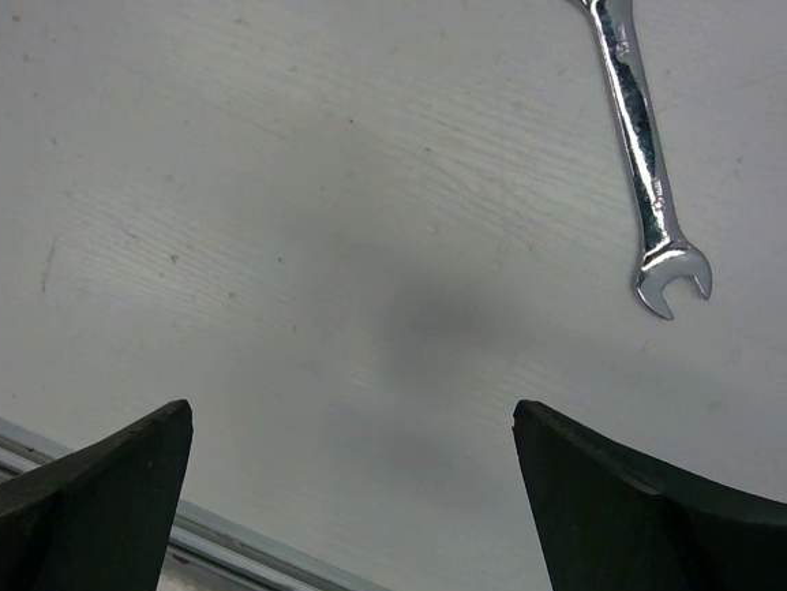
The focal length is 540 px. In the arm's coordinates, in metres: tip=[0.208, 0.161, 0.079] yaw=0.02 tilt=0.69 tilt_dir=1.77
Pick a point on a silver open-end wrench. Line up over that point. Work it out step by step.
Silver open-end wrench: at (670, 258)
Spot straight below the gripper: (382, 348)
Error right in the picture ≈ 0.118 m
Error up in the picture ≈ 0.040 m
Picture right, in the arm's axes = (cos(yaw), sin(yaw)) = (cos(0.02), sin(0.02)) = (1.000, 0.020)
Picture up, in the arm's axes = (-sin(yaw), cos(yaw)) = (-0.020, 1.000)
Move = error right * picture right + error up * picture up = 0.118 * (1.000, 0.020) + 0.040 * (-0.020, 1.000) = (0.117, 0.042) m
Target = tip + move = (0.208, 0.161) + (0.117, 0.042) = (0.325, 0.203) m
Distance to move = sqrt(0.117^2 + 0.042^2) = 0.124 m
Lined up already (within 0.02 m)? 0.124 >= 0.02, so no
